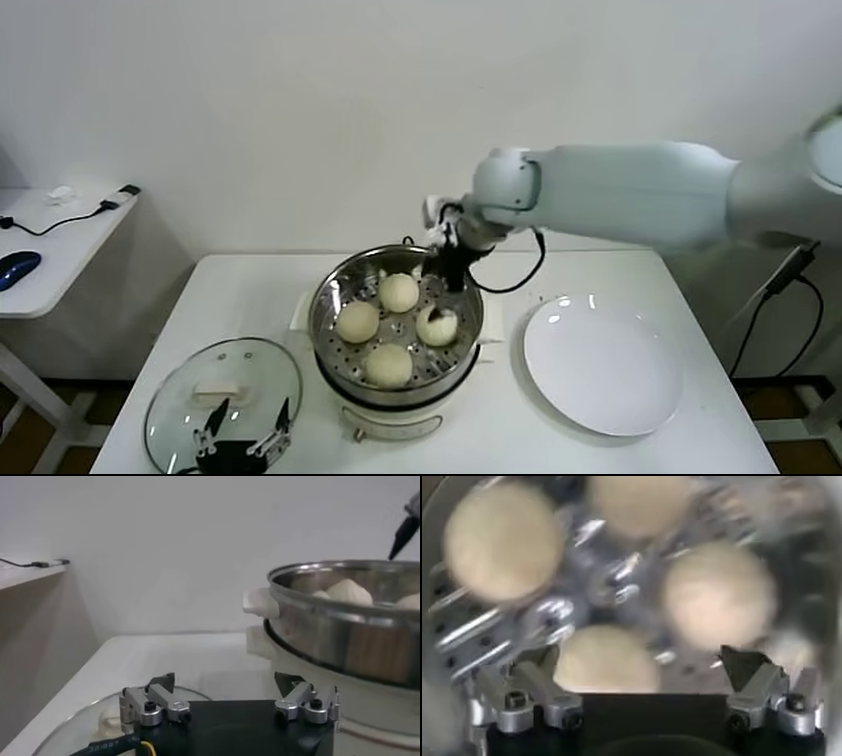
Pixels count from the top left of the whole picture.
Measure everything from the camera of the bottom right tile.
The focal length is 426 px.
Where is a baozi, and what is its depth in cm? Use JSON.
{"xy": [504, 541], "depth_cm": 26.3}
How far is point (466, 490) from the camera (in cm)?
30.6
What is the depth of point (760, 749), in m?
0.134
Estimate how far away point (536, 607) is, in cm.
28.8
